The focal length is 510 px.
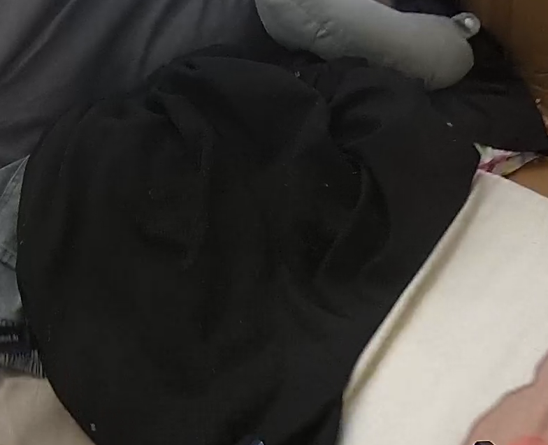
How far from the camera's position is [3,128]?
0.553 meters

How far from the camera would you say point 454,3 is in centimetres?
61.5

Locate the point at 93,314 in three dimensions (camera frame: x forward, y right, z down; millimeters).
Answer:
(391, -145, 67)

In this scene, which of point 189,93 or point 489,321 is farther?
point 189,93

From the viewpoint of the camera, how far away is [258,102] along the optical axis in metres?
0.444

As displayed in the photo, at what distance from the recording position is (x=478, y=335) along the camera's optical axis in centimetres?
34.1

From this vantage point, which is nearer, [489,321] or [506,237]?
[489,321]

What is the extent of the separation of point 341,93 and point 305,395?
0.830ft

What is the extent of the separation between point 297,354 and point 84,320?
0.567 feet

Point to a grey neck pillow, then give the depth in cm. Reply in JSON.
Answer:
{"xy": [349, 15], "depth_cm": 48.7}

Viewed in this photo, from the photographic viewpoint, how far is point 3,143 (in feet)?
1.831

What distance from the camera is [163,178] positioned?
1.413 feet

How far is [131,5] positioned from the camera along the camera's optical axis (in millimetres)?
544

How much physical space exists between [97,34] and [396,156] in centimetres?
37.6

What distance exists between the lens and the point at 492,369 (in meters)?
0.317

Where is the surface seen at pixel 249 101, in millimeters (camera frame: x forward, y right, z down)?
(447, -23, -106)

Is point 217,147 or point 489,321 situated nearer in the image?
point 489,321

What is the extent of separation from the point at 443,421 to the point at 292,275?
15.5 centimetres
